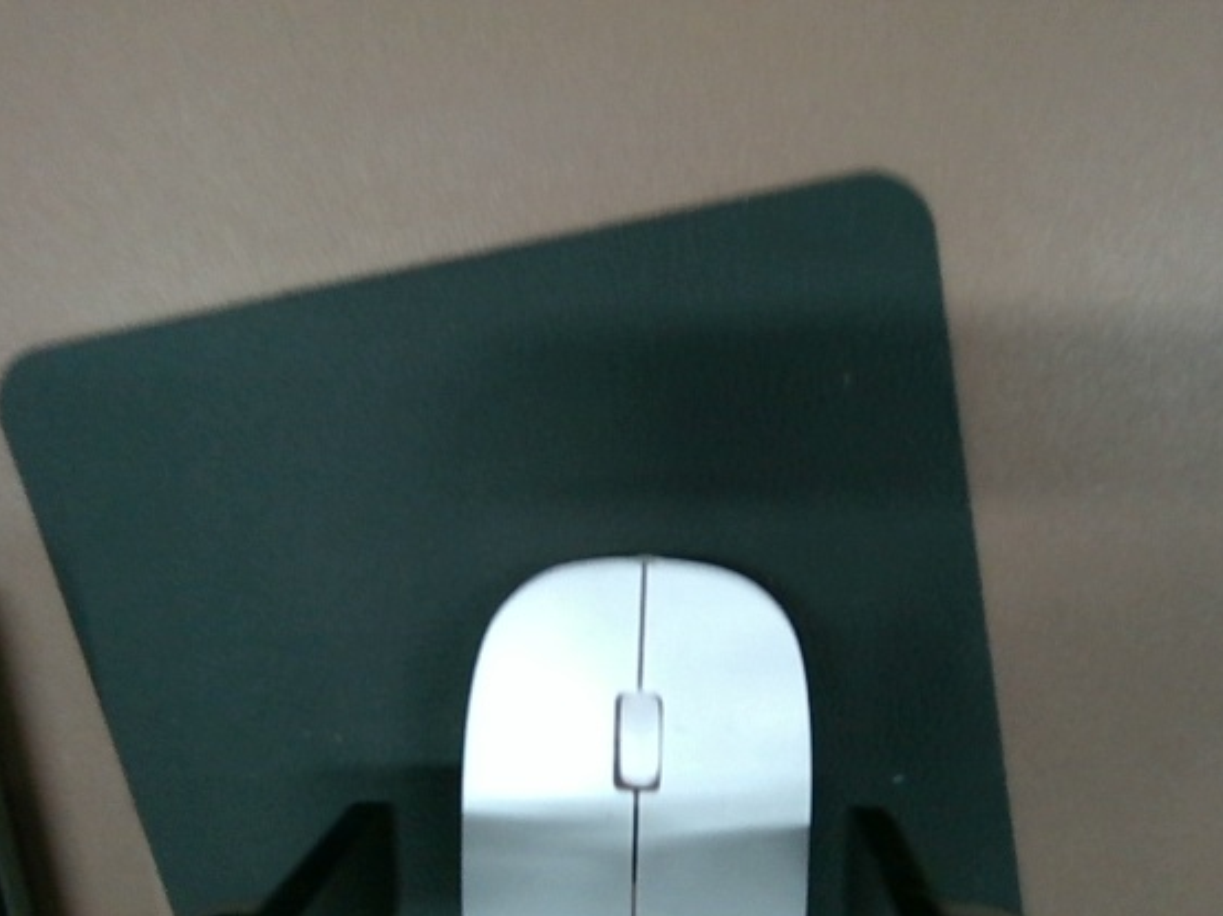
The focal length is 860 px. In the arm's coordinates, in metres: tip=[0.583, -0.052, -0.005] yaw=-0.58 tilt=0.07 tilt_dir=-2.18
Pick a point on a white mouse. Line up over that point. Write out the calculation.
White mouse: at (636, 795)
Where the gripper would land: (619, 862)
Offset right in the image ≈ 0.005 m
Offset up in the image ≈ 0.026 m
Image right, in the arm's axes = (cos(yaw), sin(yaw)) = (cos(-0.58), sin(-0.58)) = (0.836, -0.548)
Image up, in the arm's axes = (-sin(yaw), cos(yaw)) = (0.548, 0.836)
Move = offset right * image right + offset up * image up = 0.005 * (0.836, -0.548) + 0.026 * (0.548, 0.836) = (0.018, 0.019) m
Target = tip + move = (0.583, -0.052) + (0.018, 0.019) = (0.601, -0.033) m
Length of the move = sqrt(0.018^2 + 0.019^2) = 0.026 m
Already lined up (within 0.02 m)? 0.026 >= 0.02, so no
